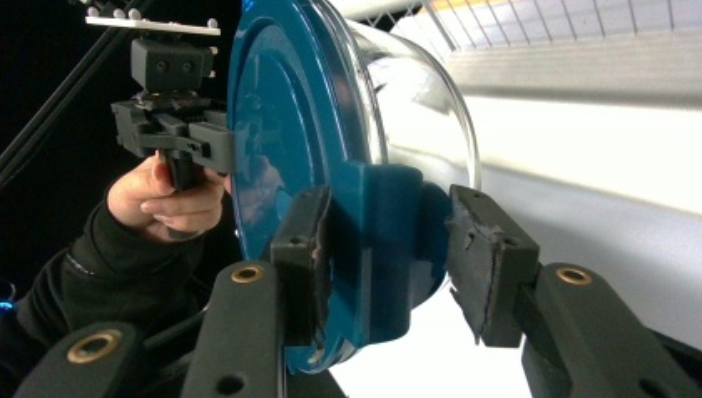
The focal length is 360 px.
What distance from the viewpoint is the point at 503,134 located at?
34.8cm

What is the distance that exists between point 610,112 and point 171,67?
0.339m

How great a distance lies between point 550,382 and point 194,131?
21.2 centimetres

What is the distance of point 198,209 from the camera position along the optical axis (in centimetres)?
28.8

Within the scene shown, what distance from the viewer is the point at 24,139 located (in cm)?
95.5

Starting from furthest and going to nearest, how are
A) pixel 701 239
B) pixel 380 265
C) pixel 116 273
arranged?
pixel 116 273 → pixel 701 239 → pixel 380 265

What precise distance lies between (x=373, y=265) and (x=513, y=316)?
3.3 cm

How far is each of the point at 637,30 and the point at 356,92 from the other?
0.349 metres

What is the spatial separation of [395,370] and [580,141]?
242 millimetres

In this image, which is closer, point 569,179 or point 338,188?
point 338,188

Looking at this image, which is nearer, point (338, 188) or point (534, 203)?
point (338, 188)

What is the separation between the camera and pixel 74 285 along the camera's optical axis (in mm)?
377

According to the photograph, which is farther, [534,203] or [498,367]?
[534,203]

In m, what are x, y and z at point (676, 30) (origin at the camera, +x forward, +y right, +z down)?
(0.288, 0.260, -0.134)

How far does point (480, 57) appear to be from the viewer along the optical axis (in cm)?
43.6

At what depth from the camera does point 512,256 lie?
70mm

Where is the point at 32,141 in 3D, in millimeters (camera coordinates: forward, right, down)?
(963, -847, -154)

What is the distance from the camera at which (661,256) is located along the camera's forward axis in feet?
0.742

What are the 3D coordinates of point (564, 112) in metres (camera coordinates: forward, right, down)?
(0.315, 0.187, -0.075)

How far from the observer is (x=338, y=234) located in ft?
0.312

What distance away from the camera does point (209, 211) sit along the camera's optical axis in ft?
0.995

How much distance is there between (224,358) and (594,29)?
0.431 m

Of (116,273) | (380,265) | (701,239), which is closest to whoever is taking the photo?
(380,265)
